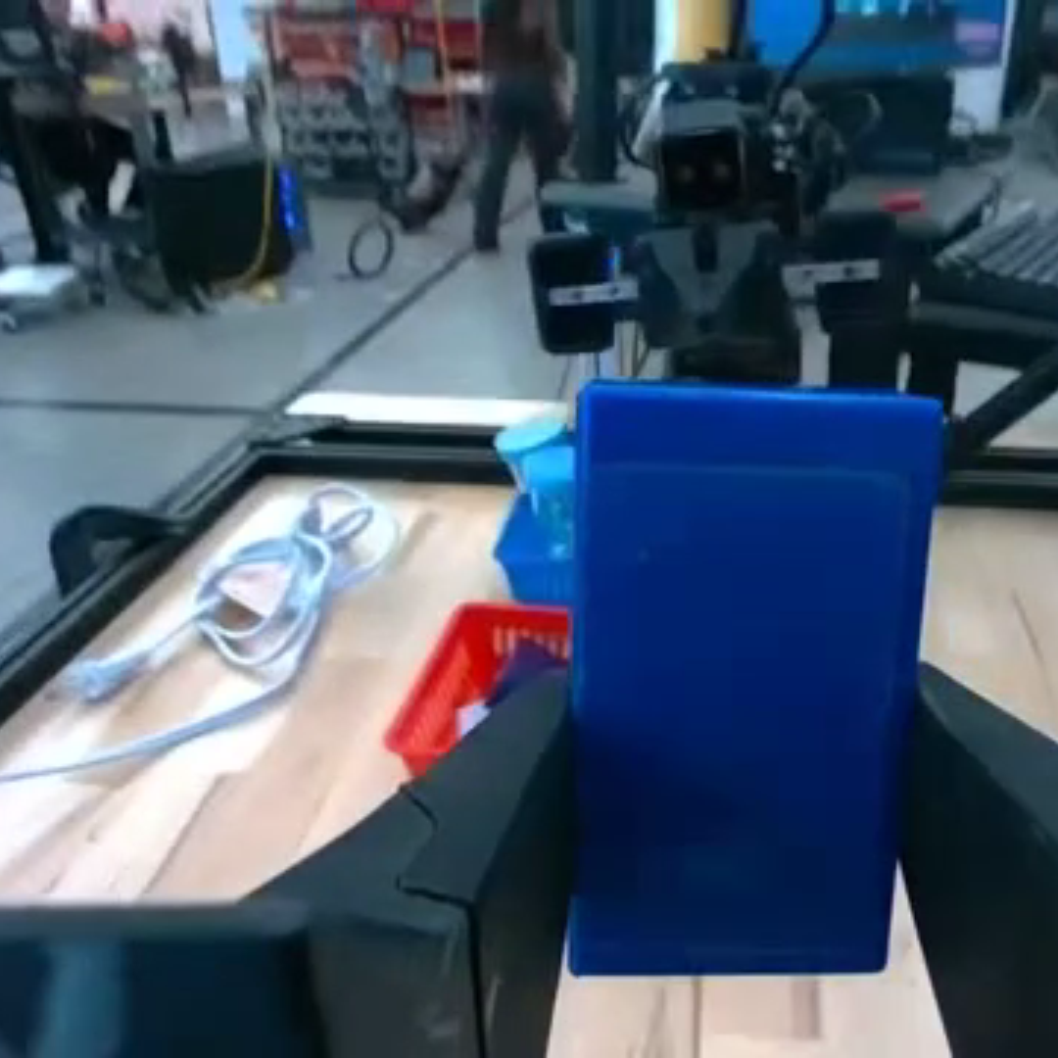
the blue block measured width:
3.4cm
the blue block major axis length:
5.9cm
